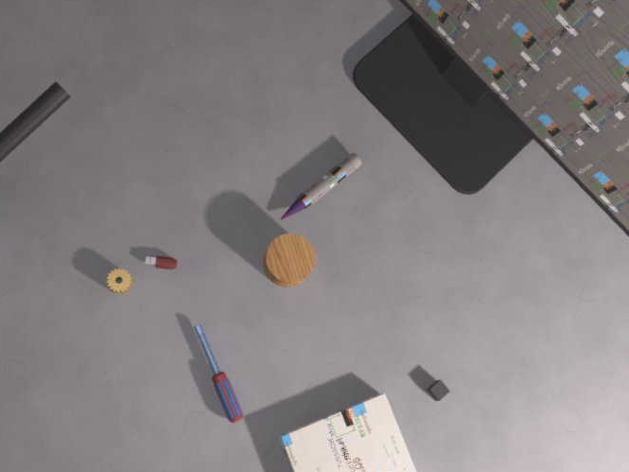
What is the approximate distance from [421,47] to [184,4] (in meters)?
0.299

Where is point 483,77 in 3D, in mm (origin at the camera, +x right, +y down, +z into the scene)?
(195, -183, 1017)

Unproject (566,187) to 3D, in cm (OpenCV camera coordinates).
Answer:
(31.8, -6.1, 111.8)

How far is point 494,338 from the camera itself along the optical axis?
106.5 cm

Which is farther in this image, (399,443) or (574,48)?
(399,443)

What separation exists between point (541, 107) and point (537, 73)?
52 millimetres

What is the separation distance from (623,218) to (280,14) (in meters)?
0.480

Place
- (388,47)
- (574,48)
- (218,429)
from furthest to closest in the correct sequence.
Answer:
(388,47) → (218,429) → (574,48)

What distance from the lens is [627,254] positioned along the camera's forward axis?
1.113 m

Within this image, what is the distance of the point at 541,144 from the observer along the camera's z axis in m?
1.026

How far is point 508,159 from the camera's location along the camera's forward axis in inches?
43.39

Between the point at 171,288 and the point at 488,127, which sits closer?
the point at 171,288

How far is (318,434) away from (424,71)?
46.4 centimetres

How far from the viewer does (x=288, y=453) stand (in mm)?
978

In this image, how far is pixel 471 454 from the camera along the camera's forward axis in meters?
1.034

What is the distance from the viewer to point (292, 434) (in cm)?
98.3

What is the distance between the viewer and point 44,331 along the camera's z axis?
98.6 centimetres
